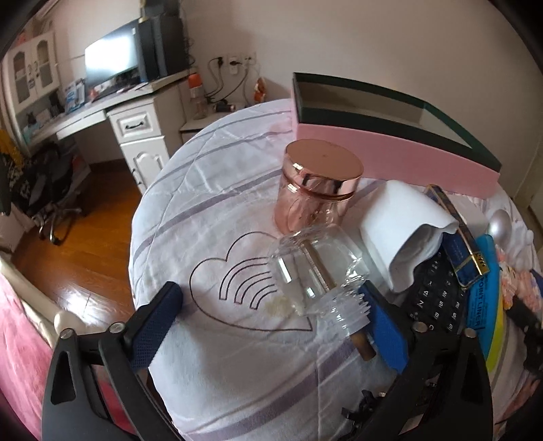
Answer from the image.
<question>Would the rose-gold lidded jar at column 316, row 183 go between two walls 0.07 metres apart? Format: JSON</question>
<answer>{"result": true}</answer>
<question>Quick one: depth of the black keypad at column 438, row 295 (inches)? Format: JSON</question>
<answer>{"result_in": 3.3}</answer>
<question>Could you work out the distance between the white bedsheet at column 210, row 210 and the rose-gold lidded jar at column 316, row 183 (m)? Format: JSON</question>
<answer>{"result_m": 0.078}</answer>
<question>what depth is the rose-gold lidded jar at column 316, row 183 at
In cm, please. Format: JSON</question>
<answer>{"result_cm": 9.8}</answer>
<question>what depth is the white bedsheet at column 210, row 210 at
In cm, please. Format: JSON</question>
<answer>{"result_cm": 14.4}</answer>
